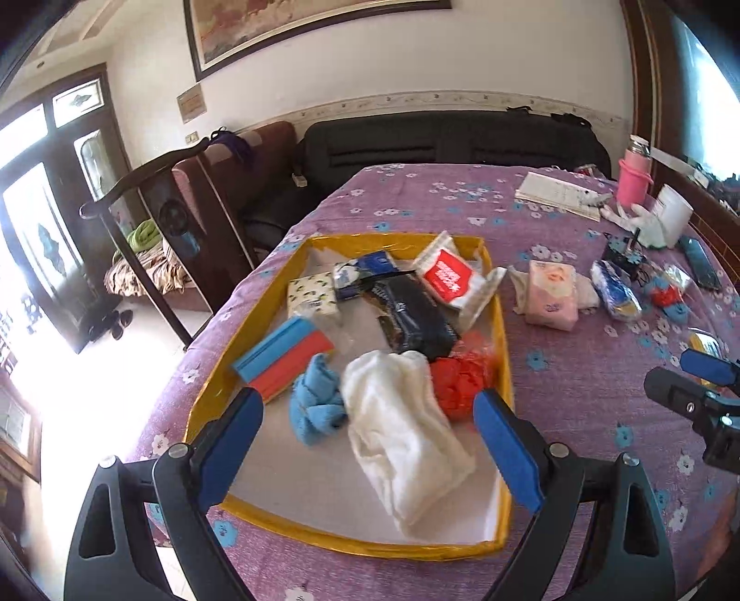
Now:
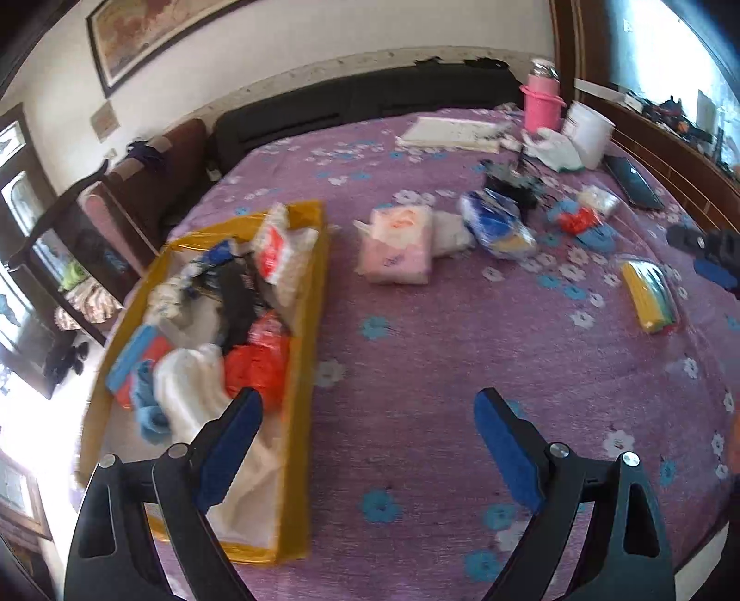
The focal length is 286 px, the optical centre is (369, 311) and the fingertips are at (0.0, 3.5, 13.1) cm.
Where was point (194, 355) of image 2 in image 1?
[397, 359]
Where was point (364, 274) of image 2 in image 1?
[523, 314]
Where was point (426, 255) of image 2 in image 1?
[576, 308]
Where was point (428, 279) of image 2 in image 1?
[571, 327]
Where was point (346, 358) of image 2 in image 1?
[517, 382]
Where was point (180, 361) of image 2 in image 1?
[382, 363]
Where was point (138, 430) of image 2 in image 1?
[291, 428]
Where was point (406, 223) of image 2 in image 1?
[559, 278]
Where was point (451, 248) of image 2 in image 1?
[586, 304]
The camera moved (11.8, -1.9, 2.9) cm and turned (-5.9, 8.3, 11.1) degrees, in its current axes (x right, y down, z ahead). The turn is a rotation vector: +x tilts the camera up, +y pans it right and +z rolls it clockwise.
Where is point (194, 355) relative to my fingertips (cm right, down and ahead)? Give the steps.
In image 1: (397, 359)
Lens distortion: too large to triangulate
Depth ≈ 17.8 cm
Right of the camera ≈ -12.7 cm
Down from the camera ≈ 3.2 cm
Offset = (right, down, depth) − fingertips = (-12.7, 3.2, 17.8) − (0.0, 3.5, 13.1) = (-12.7, -0.3, 4.7) cm
Between the fingers? no
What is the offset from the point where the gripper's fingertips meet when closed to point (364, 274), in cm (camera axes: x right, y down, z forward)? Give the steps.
In image 1: (523, 314)
Lens distortion: too large to triangulate
Depth ≈ 23.9 cm
Right of the camera = (x − centre x) × depth ÷ focal length = (364 − 369) × 23.9 ÷ 286 = -0.4 cm
Down from the camera = (y − centre y) × depth ÷ focal length = (274 − 311) × 23.9 ÷ 286 = -3.1 cm
Offset = (right, down, depth) − fingertips = (-0.4, -3.1, 23.9) − (0.0, 3.5, 13.1) = (-0.4, -6.6, 10.8) cm
Between the fingers? no
